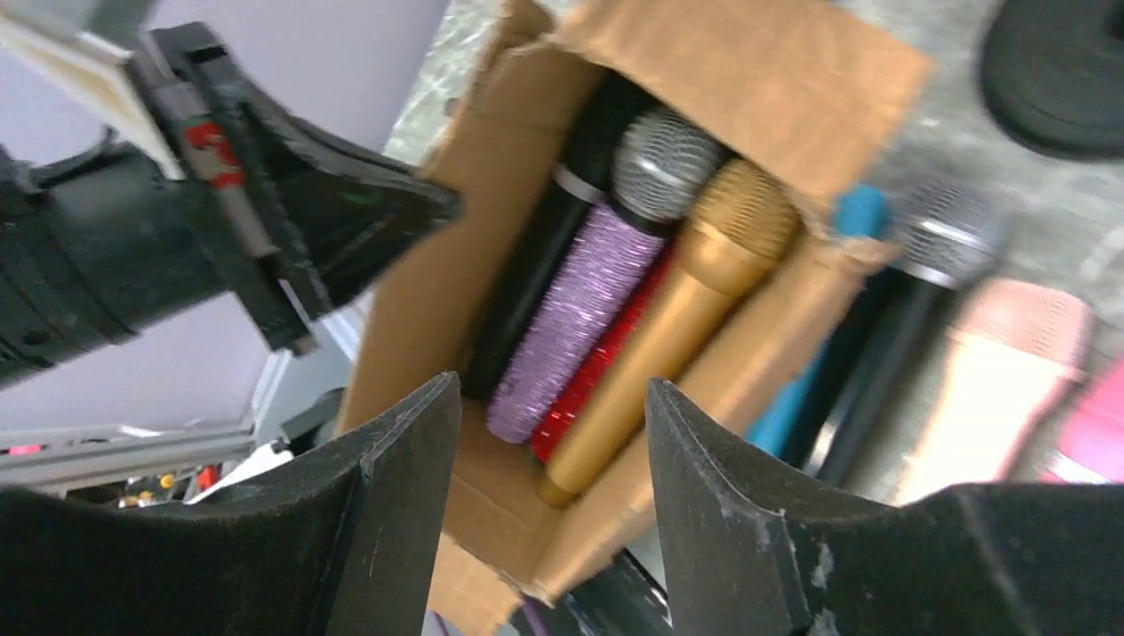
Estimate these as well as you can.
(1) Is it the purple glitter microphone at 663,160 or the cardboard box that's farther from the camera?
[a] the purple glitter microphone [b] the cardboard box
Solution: [a]
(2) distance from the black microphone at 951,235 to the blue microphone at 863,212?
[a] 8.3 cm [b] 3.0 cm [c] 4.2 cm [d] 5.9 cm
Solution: [c]
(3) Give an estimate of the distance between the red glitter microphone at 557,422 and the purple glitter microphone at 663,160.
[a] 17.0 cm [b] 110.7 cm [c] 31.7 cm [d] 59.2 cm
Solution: [a]
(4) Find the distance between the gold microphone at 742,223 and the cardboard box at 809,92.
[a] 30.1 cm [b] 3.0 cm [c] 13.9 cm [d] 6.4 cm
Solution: [d]
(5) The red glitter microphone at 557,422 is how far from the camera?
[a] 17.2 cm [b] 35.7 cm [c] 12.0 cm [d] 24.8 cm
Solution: [b]
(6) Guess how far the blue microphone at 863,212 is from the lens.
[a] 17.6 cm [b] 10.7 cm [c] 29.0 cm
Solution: [c]
